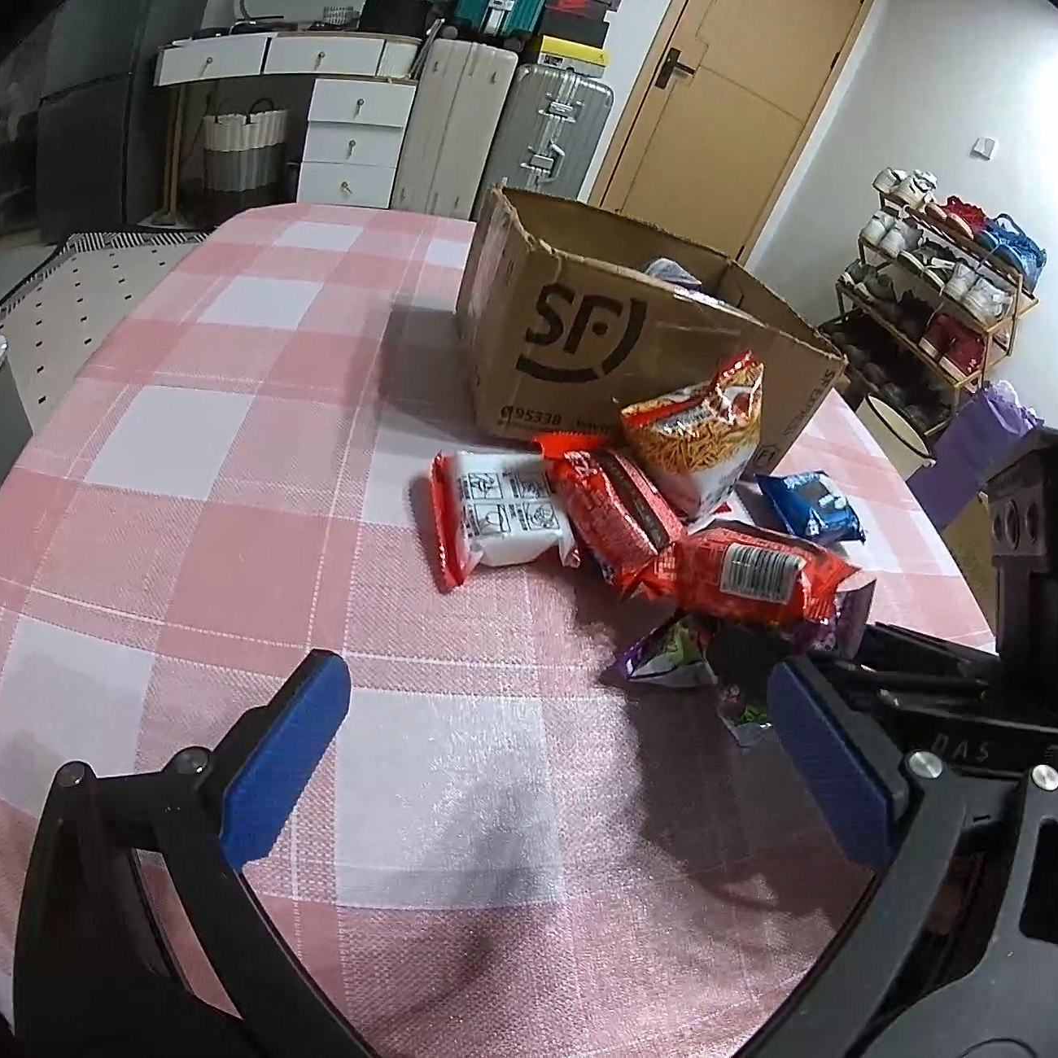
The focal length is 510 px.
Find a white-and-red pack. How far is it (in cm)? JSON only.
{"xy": [499, 513], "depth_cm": 22.5}
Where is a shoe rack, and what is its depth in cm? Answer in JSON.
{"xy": [946, 269], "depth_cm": 148.1}
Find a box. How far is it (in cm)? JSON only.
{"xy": [613, 343], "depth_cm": 25.1}
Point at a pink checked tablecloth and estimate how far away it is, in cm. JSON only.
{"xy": [190, 505], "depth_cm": 20.1}
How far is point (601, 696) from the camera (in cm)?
21.1
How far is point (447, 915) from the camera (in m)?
0.131
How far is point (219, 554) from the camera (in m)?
0.191
